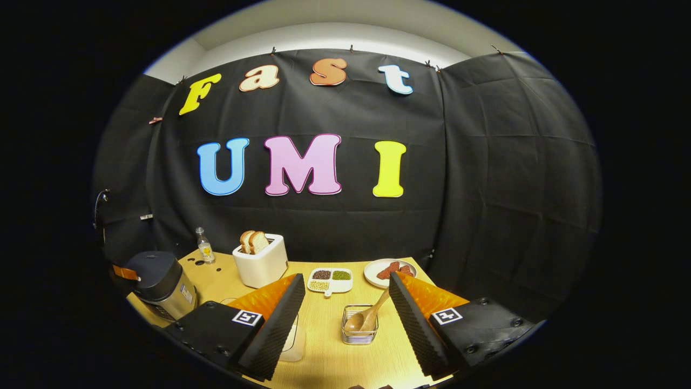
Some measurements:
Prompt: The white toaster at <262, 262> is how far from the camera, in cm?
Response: about 46.4 cm

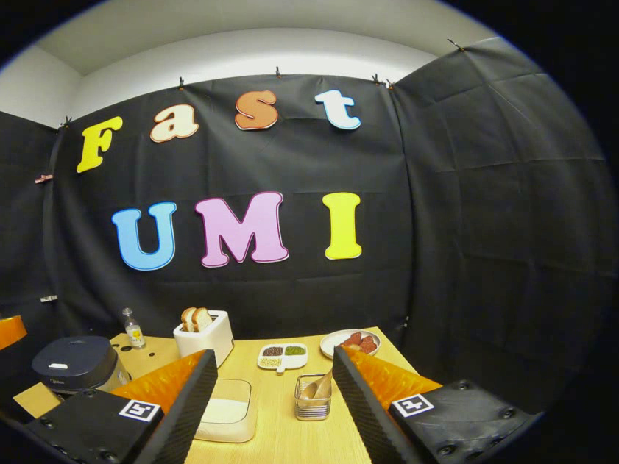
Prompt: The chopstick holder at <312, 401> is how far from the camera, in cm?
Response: about 35.2 cm

